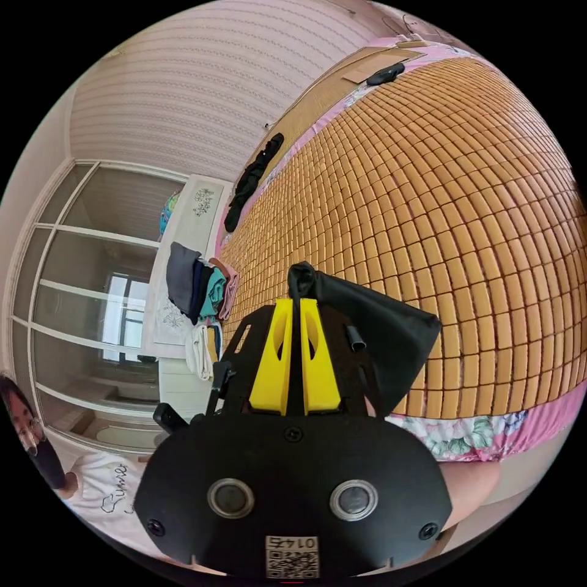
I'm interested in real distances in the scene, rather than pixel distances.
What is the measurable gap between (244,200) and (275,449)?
1325mm

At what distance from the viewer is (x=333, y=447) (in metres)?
0.040

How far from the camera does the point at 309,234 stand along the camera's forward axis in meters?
0.465

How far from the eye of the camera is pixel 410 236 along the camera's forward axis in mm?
238

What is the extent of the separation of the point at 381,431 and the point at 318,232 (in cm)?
45.2

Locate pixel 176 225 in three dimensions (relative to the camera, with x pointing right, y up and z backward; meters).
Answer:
(-1.189, 0.735, -1.381)

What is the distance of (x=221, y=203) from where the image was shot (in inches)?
66.48

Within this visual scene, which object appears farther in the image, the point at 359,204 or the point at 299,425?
the point at 359,204

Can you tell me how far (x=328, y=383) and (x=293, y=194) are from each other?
0.662m

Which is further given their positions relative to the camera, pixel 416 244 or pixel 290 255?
pixel 290 255

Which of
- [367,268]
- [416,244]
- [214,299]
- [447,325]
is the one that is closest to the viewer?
[447,325]

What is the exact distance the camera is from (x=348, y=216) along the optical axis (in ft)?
1.156

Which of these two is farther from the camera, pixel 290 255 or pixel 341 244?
pixel 290 255

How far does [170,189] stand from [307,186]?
2193mm

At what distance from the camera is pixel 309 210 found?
47.4 cm

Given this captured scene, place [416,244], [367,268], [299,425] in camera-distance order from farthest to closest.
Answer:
1. [367,268]
2. [416,244]
3. [299,425]

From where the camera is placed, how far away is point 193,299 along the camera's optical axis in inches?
30.98

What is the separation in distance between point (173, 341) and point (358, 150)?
1.665m

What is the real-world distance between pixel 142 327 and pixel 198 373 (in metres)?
0.777

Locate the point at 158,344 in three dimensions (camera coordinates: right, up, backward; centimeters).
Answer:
(-115.0, -38.0, -113.7)

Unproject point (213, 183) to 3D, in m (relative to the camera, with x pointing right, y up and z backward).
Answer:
(-0.993, 1.406, -1.670)

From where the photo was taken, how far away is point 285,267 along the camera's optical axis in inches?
21.34

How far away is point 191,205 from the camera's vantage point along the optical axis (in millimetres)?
1491
